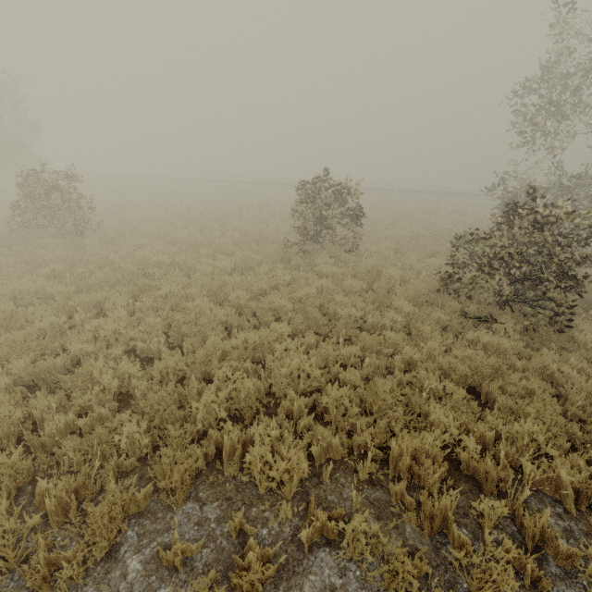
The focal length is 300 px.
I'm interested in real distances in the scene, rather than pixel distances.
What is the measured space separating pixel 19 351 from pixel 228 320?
3.69 meters

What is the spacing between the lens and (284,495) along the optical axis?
3.54m

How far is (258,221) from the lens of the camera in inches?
634

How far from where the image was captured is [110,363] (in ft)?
16.1

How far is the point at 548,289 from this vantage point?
262 inches

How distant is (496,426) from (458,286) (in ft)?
17.6

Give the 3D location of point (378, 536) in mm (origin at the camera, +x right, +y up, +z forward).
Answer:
(877, -2553, 3137)

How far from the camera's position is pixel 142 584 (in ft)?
8.85

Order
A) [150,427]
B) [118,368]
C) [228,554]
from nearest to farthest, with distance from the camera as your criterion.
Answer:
[228,554] < [150,427] < [118,368]

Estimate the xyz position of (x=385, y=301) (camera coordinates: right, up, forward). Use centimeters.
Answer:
(239, -14, 794)

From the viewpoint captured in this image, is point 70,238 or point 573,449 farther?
point 70,238

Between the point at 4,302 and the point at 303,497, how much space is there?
26.5ft

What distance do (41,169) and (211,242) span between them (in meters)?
6.98

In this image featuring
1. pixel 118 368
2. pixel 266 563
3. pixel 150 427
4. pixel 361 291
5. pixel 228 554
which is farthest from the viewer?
pixel 361 291

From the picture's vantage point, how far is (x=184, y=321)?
6488 millimetres

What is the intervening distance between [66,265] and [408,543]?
10916 mm

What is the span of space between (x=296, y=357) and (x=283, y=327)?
1134 millimetres

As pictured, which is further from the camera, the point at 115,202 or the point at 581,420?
the point at 115,202

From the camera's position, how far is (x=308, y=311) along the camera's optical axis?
6785mm

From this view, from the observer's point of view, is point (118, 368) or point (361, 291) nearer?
point (118, 368)

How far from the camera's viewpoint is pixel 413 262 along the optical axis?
36.1 ft

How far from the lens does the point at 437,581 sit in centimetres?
281
